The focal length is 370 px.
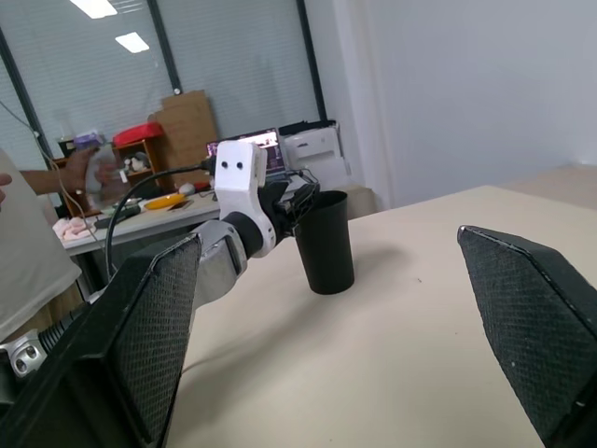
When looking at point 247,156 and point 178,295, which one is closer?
point 178,295

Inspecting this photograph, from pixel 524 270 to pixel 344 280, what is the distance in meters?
0.385

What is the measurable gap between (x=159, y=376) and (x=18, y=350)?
27.7 cm

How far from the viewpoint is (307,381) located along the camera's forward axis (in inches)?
12.74

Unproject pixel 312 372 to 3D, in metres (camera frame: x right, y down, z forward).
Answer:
(0.017, 0.136, 0.333)

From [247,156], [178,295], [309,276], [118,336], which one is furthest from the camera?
[309,276]

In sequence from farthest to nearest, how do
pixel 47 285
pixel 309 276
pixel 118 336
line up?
pixel 47 285 > pixel 309 276 > pixel 118 336

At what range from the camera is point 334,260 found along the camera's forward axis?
439 millimetres

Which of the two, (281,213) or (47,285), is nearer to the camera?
(281,213)

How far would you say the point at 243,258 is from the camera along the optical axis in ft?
1.144

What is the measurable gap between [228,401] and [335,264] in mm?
194

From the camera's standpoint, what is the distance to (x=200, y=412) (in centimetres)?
31.7

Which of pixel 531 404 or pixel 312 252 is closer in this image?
pixel 531 404

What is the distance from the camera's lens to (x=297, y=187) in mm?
412

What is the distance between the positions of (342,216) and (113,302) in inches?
15.00

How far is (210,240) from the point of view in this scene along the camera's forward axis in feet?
1.071

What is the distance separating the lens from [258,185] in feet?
1.209

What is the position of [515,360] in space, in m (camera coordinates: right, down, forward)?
(0.047, 0.029, 0.077)

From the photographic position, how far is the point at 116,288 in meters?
0.066

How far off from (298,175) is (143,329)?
0.380 m

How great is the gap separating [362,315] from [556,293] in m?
0.351

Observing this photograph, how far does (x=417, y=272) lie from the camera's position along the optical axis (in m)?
0.464

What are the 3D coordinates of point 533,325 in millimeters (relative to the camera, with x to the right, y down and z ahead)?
(47, 20, 71)
